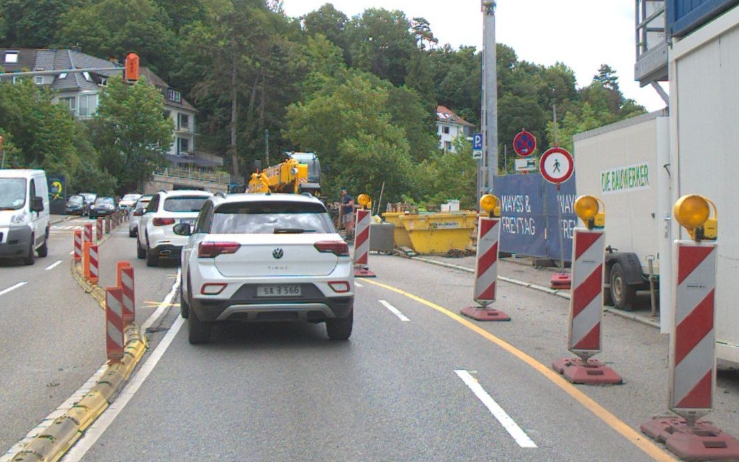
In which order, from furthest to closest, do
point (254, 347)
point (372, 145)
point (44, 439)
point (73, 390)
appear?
point (372, 145)
point (254, 347)
point (73, 390)
point (44, 439)

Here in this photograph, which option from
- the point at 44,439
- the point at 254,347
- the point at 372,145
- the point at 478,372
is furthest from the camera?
the point at 372,145

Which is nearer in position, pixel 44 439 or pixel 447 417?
pixel 44 439

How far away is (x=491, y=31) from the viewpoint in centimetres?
3342

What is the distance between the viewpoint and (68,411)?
8.08 m

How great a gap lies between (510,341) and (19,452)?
6.31 meters

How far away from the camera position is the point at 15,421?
7.72m

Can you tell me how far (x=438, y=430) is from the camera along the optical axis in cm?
729

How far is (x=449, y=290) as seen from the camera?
59.7ft

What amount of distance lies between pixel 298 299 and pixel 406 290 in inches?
286

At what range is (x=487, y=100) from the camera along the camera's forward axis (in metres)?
33.4

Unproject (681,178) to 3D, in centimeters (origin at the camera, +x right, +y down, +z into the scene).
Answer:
(292, -47, 1010)

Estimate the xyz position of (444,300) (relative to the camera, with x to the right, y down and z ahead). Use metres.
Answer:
(1.14, 1.00, 16.50)

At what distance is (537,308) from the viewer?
15386 mm

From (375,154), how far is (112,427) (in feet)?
208

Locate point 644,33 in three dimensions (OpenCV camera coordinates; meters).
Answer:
(2.89, -1.98, 11.35)

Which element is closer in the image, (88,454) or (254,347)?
(88,454)

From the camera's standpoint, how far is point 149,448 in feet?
22.4

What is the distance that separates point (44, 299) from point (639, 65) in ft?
33.7

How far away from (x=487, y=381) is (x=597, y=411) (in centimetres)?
160

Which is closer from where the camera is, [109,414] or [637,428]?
[637,428]

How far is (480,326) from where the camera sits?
13.2m

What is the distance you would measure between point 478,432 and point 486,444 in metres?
0.33
